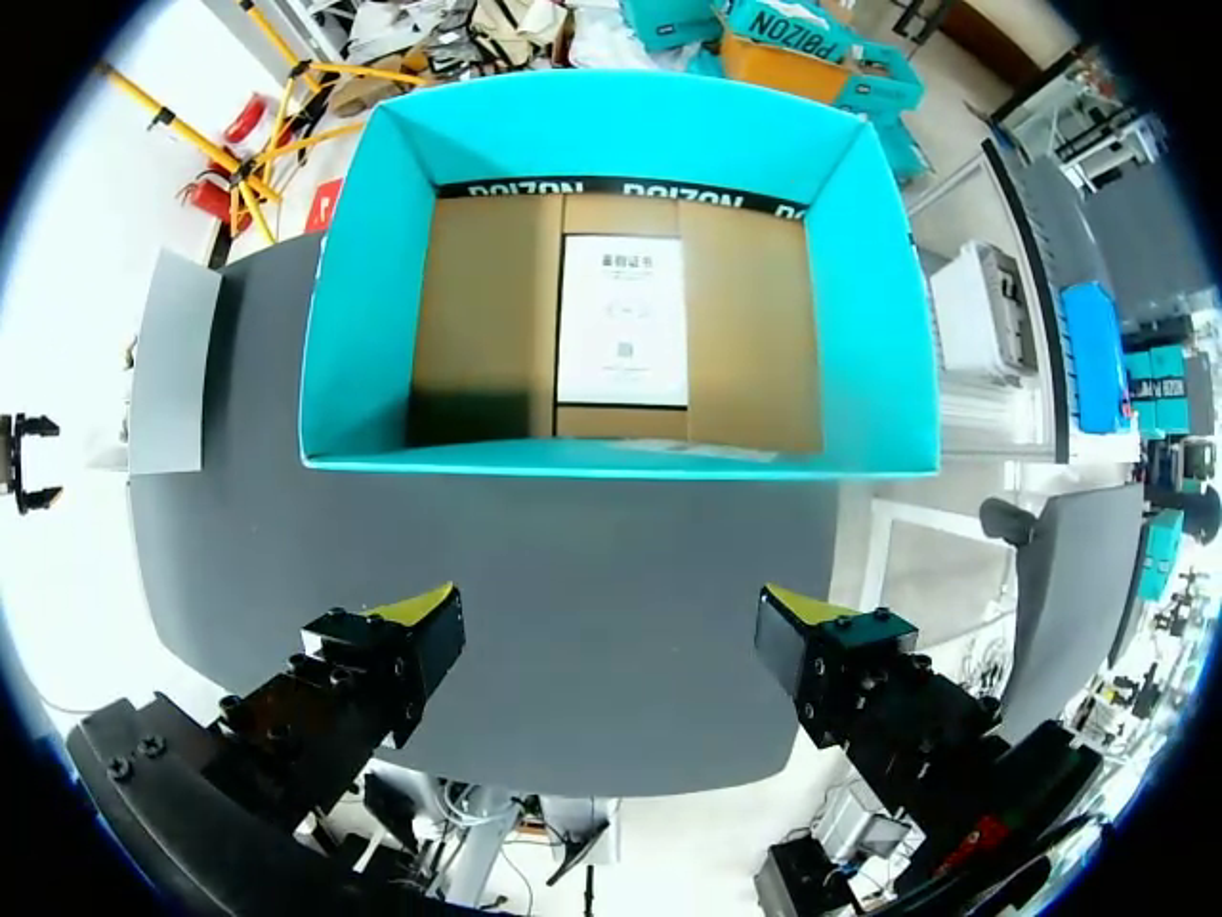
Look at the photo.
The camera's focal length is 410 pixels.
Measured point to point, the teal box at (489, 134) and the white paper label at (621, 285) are 18.9 centimetres apart.
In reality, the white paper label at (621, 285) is 11.2 centimetres wide.
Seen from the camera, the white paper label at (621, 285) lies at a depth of 34.8 centimetres.
